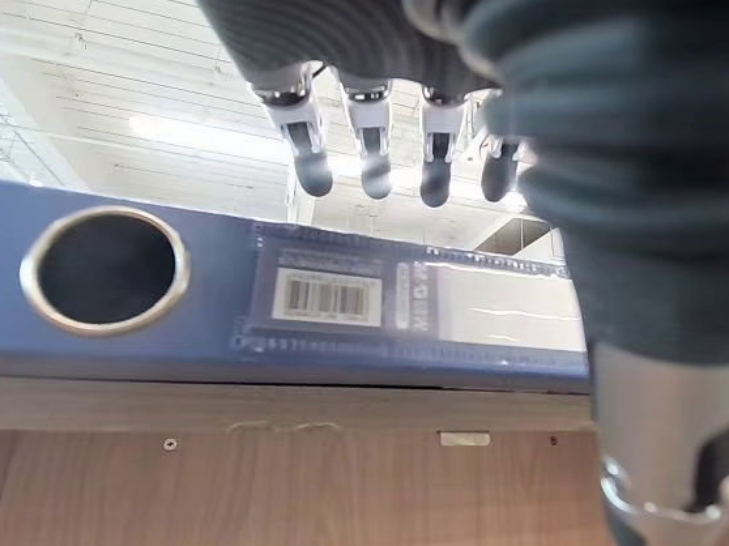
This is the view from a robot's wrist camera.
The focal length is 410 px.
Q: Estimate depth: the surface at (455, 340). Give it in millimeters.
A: 90 millimeters
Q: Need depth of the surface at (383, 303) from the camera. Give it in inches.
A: 3.5 inches
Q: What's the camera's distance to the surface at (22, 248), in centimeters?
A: 7.7 centimeters
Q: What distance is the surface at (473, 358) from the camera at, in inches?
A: 3.5 inches
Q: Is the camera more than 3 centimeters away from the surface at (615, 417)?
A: yes
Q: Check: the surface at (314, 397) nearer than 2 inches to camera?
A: no
